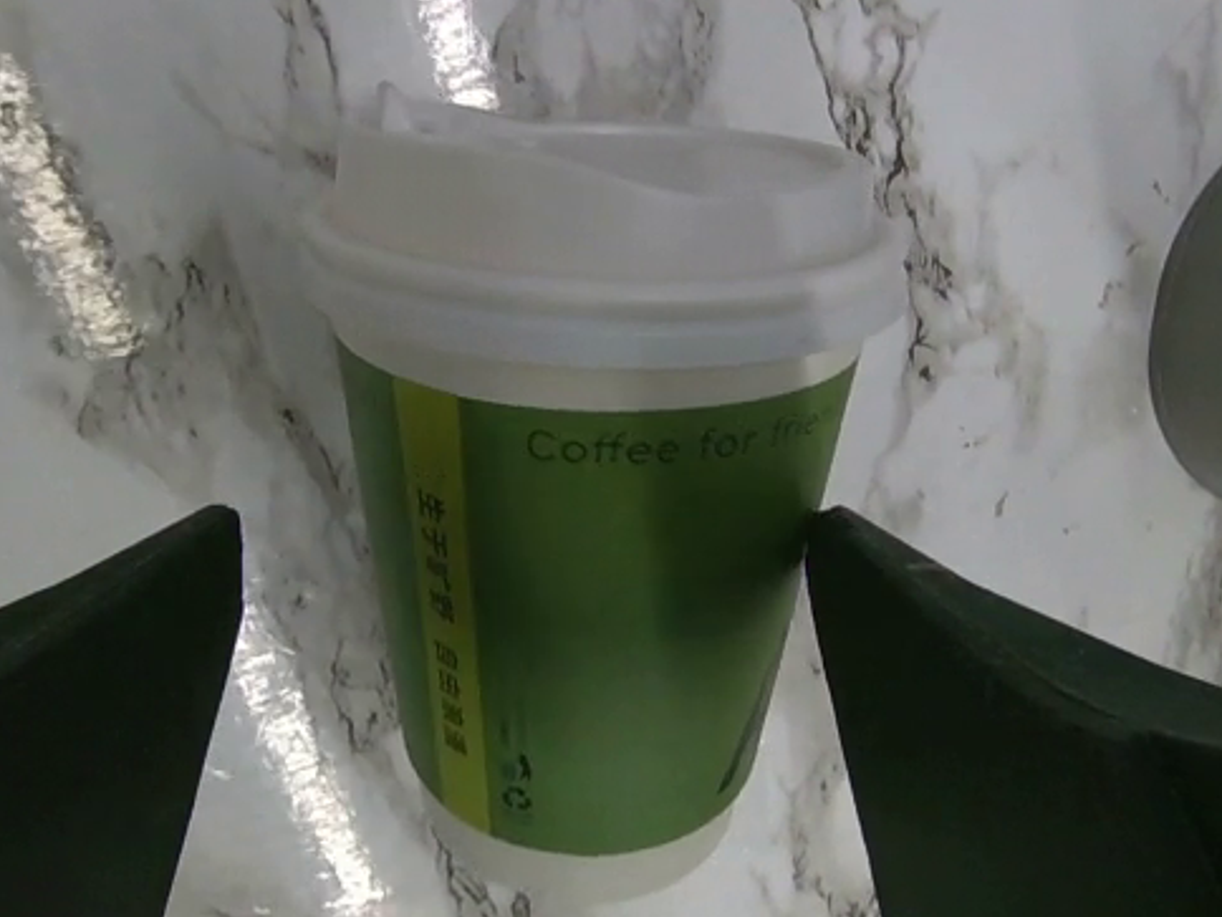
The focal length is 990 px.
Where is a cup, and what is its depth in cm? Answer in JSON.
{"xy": [599, 322], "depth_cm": 11.4}
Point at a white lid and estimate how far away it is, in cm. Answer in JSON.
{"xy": [475, 233], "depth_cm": 11.7}
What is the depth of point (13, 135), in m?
0.170
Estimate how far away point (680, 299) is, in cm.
11.4
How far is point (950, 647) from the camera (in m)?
0.095
